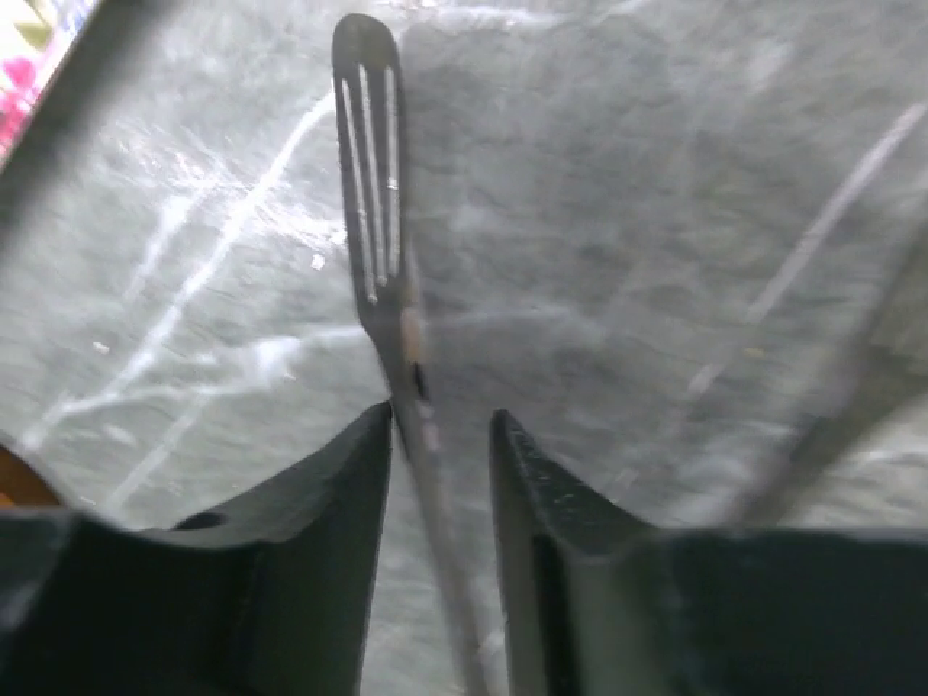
Operator: The floral tray seen at (39, 29), left or right of the fingertips, and how much in metres? Positive means right.
Robot: -0.083
Operator: The floral tray seen at (39, 29): still ahead of the fingertips after they advance 0.1 m in the direction they face? (Y/N)
Robot: N
